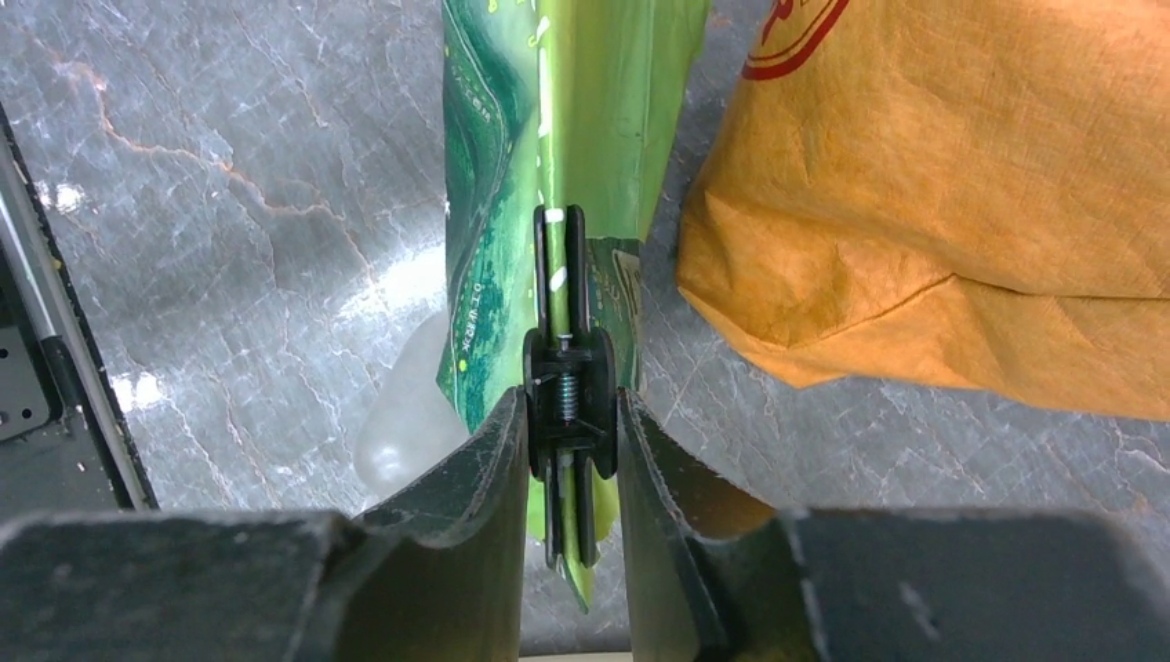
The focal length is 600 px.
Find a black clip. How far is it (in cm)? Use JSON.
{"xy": [570, 382], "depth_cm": 14.6}
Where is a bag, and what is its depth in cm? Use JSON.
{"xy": [927, 217], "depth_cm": 20.4}
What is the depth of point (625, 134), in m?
0.199
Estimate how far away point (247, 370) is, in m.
0.372
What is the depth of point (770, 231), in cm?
28.8
